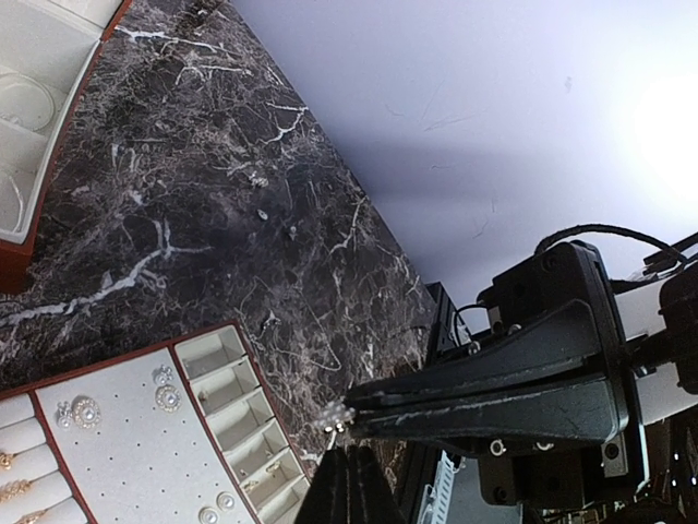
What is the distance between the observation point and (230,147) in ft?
1.22

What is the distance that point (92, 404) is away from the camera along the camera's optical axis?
152mm

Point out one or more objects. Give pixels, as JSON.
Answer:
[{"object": "tiny sparkly silver stud", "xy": [335, 418]}]

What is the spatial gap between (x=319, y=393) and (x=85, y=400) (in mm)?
216

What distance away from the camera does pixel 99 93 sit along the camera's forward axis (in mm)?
251

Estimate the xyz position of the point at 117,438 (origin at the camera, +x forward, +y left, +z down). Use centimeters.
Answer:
(15.7, 11.6, 9.1)

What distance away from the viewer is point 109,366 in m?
0.17

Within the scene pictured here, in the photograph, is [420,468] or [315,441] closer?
[315,441]

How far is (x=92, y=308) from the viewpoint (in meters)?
0.20

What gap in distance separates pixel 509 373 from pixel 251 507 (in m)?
0.19

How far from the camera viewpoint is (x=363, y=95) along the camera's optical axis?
598 millimetres

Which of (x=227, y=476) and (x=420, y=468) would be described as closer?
(x=227, y=476)

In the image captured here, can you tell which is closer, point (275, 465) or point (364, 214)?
point (275, 465)

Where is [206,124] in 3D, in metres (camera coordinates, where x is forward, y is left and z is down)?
(0.353, 0.138, -0.143)

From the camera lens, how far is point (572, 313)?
10.2cm

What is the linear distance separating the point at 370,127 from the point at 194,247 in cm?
44.0

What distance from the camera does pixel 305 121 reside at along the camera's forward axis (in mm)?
543

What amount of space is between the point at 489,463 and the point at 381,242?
45.9 centimetres
